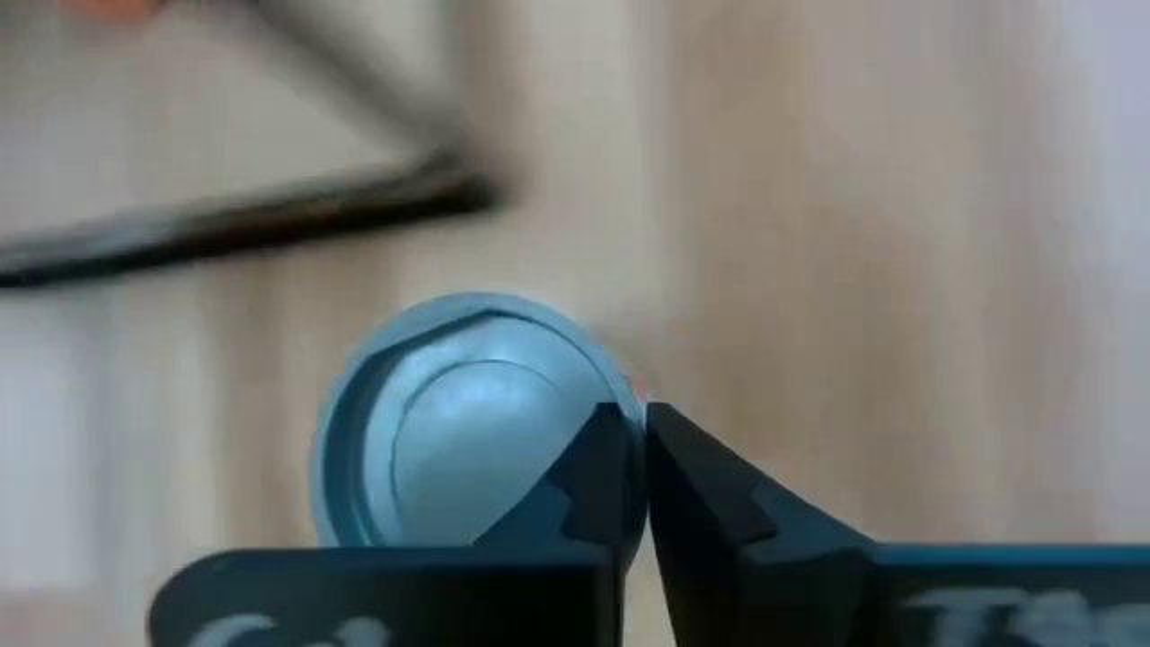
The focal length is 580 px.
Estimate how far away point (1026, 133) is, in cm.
15.6
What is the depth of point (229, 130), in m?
0.20
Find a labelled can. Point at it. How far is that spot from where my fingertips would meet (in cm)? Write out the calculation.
Where the fingertips would meet: at (634, 431), depth: about 11.0 cm
Labelled can: at (473, 385), depth: about 11.4 cm
Forward = object depth - fingertip depth = 11.4 - 11.0 = 0.4 cm
Right of the fingertips: about -3.1 cm
Down from the fingertips: about -0.8 cm
Total distance = sqrt(forward^2 + right^2 + down^2) = sqrt(0.4^2 + (-3.1)^2 + (-0.8)^2) = 3.2 cm
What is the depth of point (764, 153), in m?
0.17
